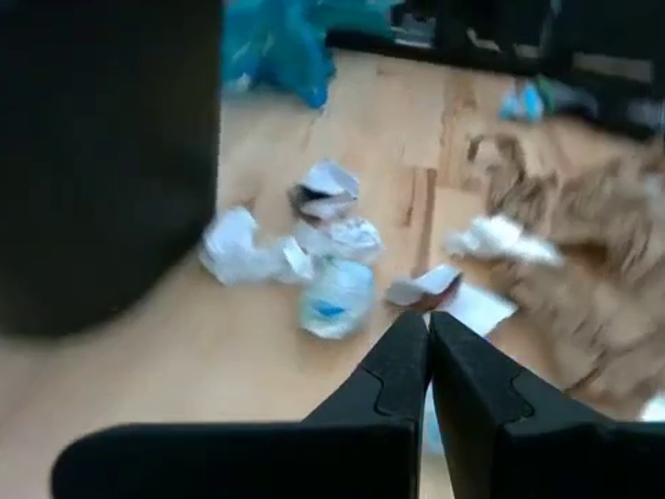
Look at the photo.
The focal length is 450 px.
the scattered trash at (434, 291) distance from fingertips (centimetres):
13.3
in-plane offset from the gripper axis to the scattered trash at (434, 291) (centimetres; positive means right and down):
1.4, 4.6
